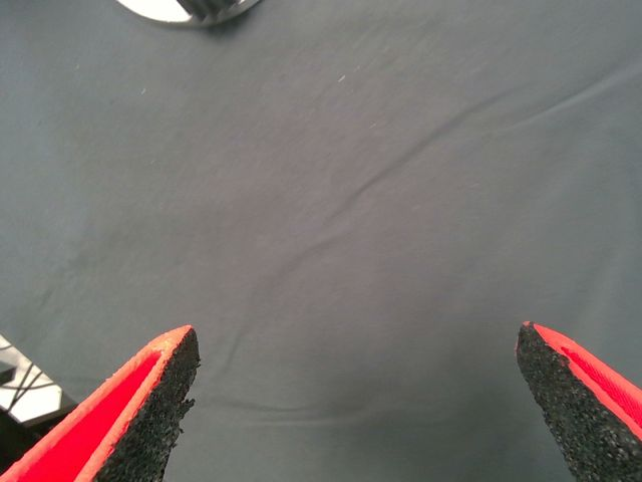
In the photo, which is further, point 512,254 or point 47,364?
point 47,364

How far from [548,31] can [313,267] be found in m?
0.172

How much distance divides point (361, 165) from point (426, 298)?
80 millimetres

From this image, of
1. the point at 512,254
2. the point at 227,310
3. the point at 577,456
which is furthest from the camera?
the point at 227,310

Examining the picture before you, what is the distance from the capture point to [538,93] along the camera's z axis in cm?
19.6

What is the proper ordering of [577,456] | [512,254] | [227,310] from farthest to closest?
[227,310]
[512,254]
[577,456]

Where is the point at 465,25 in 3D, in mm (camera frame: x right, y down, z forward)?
(74, -116, 199)

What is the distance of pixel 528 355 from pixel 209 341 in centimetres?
17.8

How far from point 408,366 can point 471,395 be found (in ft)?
0.120

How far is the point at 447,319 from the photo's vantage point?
207 mm

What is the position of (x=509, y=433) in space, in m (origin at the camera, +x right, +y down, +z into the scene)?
(0.099, 0.099, 0.204)

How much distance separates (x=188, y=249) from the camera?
0.735ft

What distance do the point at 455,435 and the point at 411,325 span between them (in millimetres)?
64

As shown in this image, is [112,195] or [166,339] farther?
[112,195]

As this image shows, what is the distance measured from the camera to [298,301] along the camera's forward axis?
0.713 ft

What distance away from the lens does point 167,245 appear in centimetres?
22.6

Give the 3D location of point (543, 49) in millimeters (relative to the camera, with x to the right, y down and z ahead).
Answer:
(112, -101, 195)

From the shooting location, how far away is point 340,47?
20.8cm

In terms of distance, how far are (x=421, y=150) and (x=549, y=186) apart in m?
0.068

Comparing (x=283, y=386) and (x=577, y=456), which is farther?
(x=283, y=386)

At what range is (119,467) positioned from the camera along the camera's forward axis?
0.210 feet

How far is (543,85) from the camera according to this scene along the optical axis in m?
0.195

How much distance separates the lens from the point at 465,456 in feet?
0.681
